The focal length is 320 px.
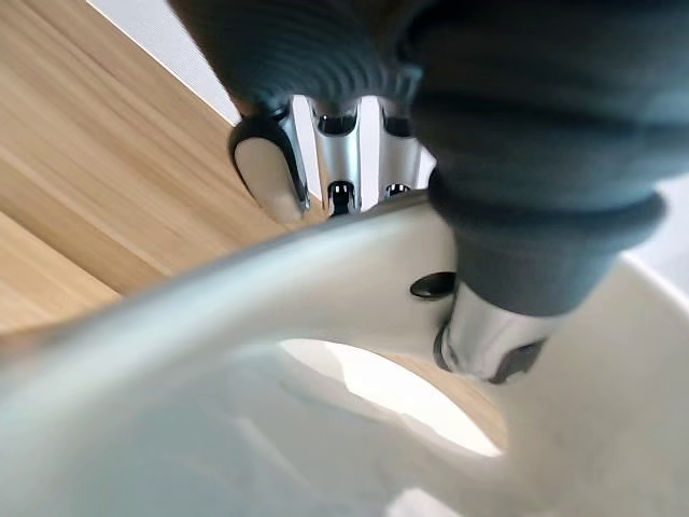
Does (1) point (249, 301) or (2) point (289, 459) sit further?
(2) point (289, 459)

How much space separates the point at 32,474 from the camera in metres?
0.079

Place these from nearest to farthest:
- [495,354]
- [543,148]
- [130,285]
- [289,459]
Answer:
[543,148] → [495,354] → [130,285] → [289,459]

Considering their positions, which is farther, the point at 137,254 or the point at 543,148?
the point at 137,254

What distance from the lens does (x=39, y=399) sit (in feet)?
0.236

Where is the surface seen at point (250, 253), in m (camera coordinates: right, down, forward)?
(-0.025, -0.003, 0.078)

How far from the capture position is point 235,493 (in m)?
0.118

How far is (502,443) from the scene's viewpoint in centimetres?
18.2

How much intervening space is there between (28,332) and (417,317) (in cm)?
9.7

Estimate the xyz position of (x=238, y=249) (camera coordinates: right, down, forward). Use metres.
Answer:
(-0.032, -0.005, 0.091)

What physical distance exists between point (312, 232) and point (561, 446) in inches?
5.43

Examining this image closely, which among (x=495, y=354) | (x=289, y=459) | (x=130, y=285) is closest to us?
(x=495, y=354)

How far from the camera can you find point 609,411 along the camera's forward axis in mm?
117

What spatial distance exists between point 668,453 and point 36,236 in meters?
0.211

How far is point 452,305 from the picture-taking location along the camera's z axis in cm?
7.6

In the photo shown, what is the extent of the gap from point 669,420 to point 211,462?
160 mm

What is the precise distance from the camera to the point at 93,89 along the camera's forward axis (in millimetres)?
85

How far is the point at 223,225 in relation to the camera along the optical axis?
0.098 meters

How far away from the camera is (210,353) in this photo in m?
0.087

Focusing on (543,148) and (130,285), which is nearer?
(543,148)

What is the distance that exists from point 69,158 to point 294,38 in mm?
74

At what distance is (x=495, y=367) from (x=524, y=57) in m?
0.057

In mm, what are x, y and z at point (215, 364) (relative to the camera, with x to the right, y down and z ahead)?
(-45, 32, 106)
